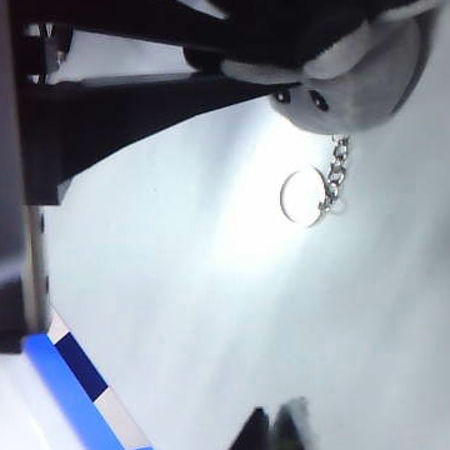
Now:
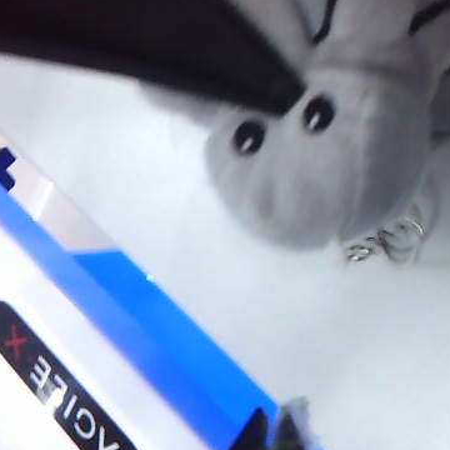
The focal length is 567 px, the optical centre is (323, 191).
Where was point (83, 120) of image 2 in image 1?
[162, 372]
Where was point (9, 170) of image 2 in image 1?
[97, 404]
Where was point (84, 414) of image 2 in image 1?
out of view
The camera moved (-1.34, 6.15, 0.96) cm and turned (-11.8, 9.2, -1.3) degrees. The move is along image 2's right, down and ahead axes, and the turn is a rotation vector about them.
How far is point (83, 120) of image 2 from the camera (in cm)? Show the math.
Same point in image 1: (162, 372)
Lens distortion: small
Corrected for the turn = (162, 372) rotated by (11.8, -9.2, 1.3) degrees = (64, 252)
Parallax in y = 252 - 120 = 132 px
Pixels from centre = 252 - 191 = 61 px
Depth = (focal length * move down - pixels from centre * move ahead) / parallax = (567 * 6.15 - 61 * 0.96) / 132 = (3487.05 - 58.56) / 132 = 3428.49 / 132 = 26.0 cm
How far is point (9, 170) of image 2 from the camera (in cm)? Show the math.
Same point in image 1: (97, 404)
Lens distortion: small
Corrected for the turn = (97, 404) rotated by (11.8, -9.2, 1.3) degrees = (-4, 284)
Parallax in y = 284 - 170 = 114 px
Pixels from centre = 284 - 191 = 93 px
Depth = (focal length * move down - pixels from centre * move ahead) / parallax = (567 * 6.15 - 93 * 0.96) / 114 = (3487.05 - 89.28) / 114 = 3397.77 / 114 = 29.8 cm
